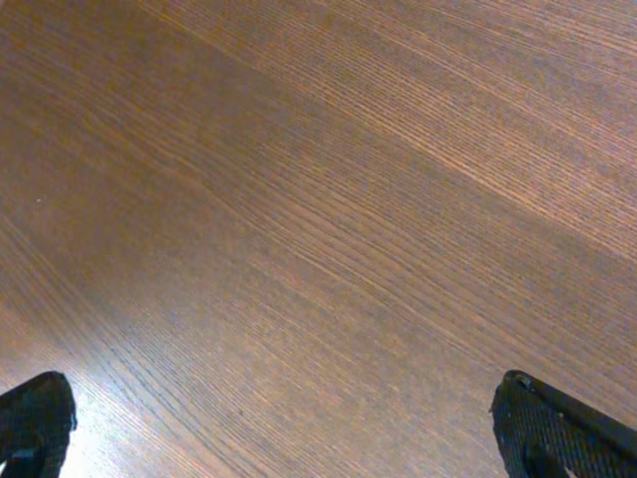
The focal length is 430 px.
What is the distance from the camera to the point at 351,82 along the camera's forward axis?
31.9 cm

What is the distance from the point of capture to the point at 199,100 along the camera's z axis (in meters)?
0.337

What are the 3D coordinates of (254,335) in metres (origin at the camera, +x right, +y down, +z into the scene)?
(-0.048, 0.072, 0.318)

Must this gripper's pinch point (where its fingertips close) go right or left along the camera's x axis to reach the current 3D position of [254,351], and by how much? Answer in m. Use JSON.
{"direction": "left", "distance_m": 0.041}

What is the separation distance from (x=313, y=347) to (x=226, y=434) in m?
0.095

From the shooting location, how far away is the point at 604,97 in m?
0.292

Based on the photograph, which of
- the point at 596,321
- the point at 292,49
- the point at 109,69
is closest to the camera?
the point at 596,321

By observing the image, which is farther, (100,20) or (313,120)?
(100,20)

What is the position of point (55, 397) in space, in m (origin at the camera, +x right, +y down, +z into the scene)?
(-0.054, 0.033, 0.084)

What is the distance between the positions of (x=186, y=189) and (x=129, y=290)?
9.4 cm

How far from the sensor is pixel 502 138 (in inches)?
11.81

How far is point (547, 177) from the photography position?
0.965 ft

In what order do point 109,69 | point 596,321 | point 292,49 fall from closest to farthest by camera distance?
point 596,321, point 292,49, point 109,69

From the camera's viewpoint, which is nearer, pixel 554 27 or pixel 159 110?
pixel 554 27

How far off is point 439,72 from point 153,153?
0.226 metres

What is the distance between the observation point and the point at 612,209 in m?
0.287

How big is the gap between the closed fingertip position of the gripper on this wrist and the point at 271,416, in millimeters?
239

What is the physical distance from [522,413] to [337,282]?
22.5 cm

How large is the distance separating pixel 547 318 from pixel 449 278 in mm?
66

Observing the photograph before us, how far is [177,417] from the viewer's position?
324mm

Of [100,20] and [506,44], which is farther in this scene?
[100,20]

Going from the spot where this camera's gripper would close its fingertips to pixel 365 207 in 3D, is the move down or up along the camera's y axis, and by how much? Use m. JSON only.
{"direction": "up", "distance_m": 0.056}

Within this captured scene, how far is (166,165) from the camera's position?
0.338 m

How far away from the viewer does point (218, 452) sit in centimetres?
31.7

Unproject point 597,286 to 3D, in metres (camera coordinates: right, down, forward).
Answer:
(0.178, 0.030, 0.286)

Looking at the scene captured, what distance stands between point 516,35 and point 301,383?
0.934ft

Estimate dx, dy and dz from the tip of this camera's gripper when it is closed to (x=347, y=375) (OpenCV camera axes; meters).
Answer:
(0.027, 0.062, 0.211)
